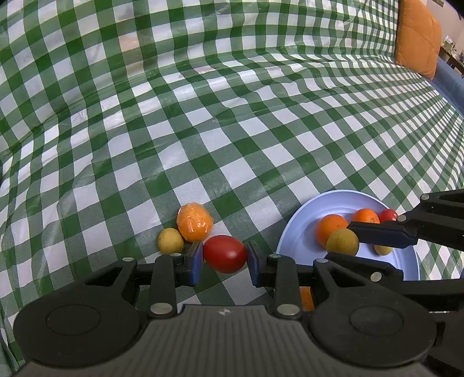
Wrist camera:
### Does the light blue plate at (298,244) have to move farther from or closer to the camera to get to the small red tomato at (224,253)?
closer

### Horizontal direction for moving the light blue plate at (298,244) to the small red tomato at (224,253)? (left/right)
left

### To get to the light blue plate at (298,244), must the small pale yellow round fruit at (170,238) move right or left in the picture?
right

